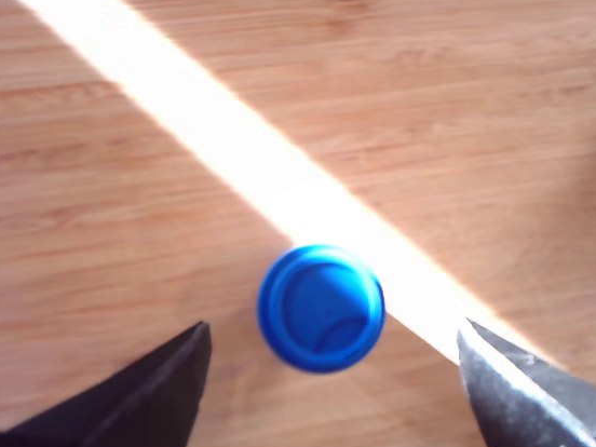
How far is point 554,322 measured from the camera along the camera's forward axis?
0.189 metres

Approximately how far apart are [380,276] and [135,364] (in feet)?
0.329

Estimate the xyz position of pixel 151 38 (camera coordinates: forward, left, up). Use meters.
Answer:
(0.173, 0.051, 0.065)

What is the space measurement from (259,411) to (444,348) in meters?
0.072

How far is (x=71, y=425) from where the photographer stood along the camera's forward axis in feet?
0.273

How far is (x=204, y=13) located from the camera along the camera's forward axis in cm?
17.5

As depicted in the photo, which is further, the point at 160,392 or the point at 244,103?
the point at 244,103

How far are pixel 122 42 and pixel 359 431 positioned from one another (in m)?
0.163

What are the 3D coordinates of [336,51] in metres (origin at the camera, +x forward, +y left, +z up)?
(0.181, -0.014, 0.064)

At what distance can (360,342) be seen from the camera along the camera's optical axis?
0.137m

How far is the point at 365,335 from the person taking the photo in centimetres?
13.7

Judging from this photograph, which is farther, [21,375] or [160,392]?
[21,375]

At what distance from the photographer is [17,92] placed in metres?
0.167

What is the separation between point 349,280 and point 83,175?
0.099 m

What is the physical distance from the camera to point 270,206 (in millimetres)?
178

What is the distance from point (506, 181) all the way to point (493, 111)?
0.028 meters

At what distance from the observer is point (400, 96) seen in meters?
0.183

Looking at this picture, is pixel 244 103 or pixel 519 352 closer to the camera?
pixel 519 352

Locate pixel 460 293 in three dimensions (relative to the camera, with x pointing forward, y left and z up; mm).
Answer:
(185, -62, -27)

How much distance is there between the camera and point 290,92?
0.586ft

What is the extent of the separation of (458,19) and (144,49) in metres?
0.117
